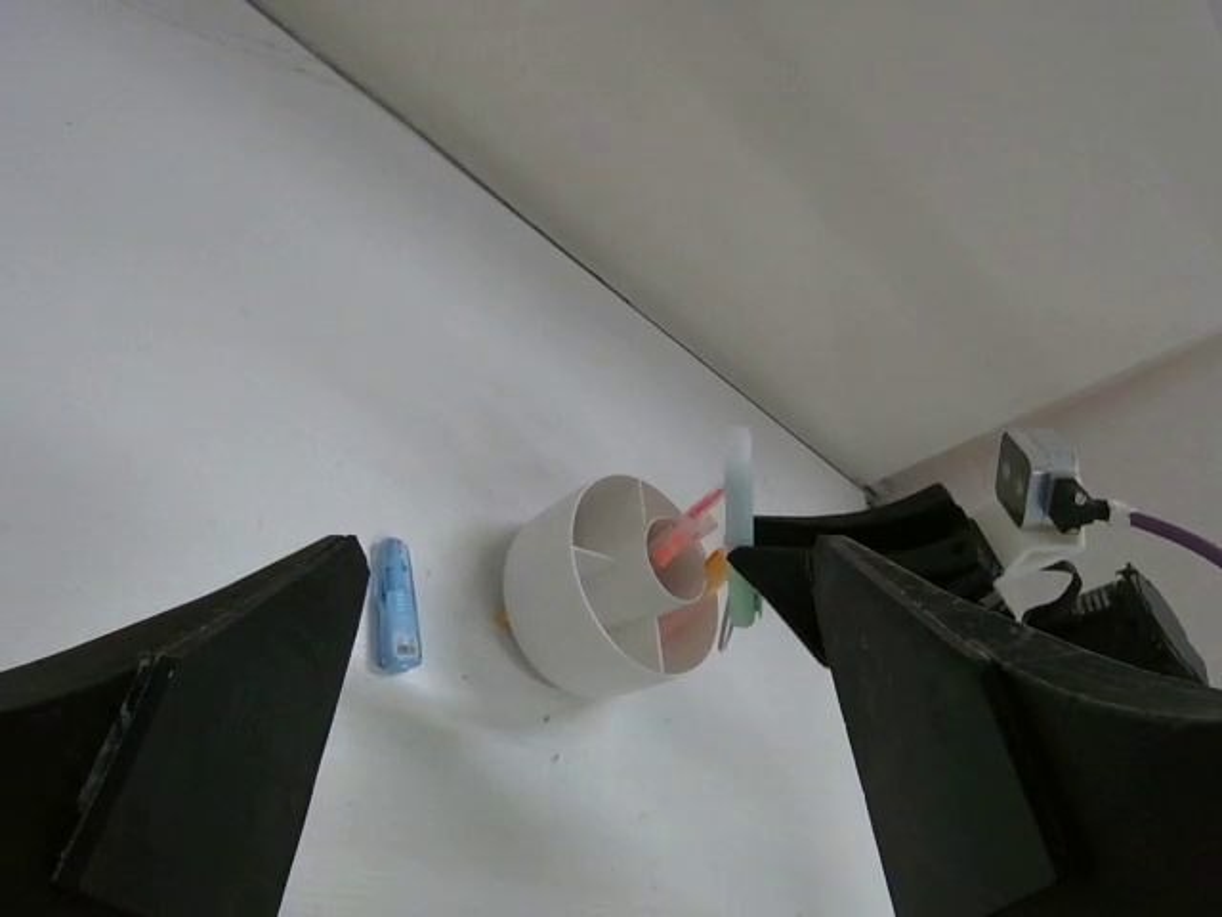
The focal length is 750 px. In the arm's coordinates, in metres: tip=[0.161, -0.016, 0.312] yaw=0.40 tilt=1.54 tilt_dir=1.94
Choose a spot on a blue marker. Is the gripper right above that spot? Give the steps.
Blue marker: pixel (401, 654)
Going straight down, the gripper lands at: (131, 805)
Offset right in the picture ≈ 0.111 m
Offset up in the picture ≈ 0.100 m
Picture right, in the arm's axes = (cos(yaw), sin(yaw)) = (cos(0.40), sin(0.40)) = (0.921, 0.389)
Picture up, in the arm's axes = (-sin(yaw), cos(yaw)) = (-0.389, 0.921)
Move = offset right * picture right + offset up * picture up = 0.111 * (0.921, 0.389) + 0.100 * (-0.389, 0.921) = (0.063, 0.135) m
Target = tip + move = (0.161, -0.016) + (0.063, 0.135) = (0.224, 0.119) m
Length of the move = sqrt(0.063^2 + 0.135^2) = 0.149 m
Lined up (within 0.02 m)? 0.149 >= 0.02, so no
